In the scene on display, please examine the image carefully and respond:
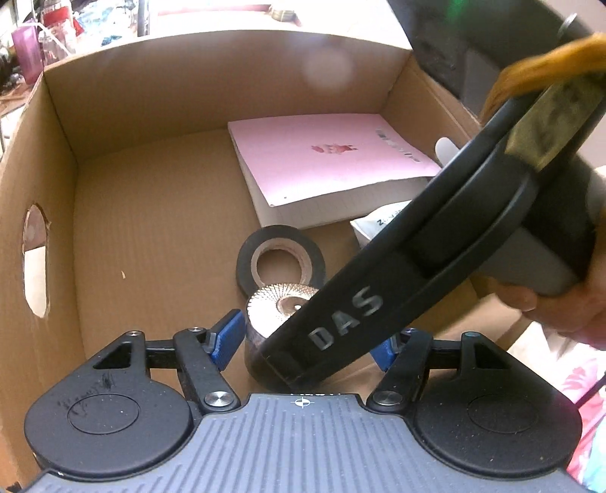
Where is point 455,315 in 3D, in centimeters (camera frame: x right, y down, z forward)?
(13.9, 5.7, 23.6)

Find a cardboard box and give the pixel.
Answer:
[151, 113]

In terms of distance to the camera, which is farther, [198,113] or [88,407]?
[198,113]

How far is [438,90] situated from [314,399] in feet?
1.082

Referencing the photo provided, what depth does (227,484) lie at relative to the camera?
0.037 metres

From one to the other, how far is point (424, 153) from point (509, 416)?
1.026ft

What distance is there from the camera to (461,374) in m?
0.068

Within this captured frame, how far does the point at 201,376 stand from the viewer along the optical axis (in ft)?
0.245

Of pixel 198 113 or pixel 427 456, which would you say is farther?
pixel 198 113

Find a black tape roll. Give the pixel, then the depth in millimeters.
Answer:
(280, 258), 215 millimeters

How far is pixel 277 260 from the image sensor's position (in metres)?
0.214

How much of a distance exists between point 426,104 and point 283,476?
13.93 inches

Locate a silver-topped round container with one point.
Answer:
(280, 303)

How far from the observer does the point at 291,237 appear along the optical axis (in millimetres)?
208

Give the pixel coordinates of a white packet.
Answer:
(371, 227)

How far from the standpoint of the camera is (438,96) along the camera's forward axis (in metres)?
0.263

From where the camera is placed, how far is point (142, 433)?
0.044m

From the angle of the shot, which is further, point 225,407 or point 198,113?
point 198,113

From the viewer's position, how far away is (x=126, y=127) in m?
0.217

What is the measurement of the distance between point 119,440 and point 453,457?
6.8 cm

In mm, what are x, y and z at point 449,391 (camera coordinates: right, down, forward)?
(37, 36, 62)
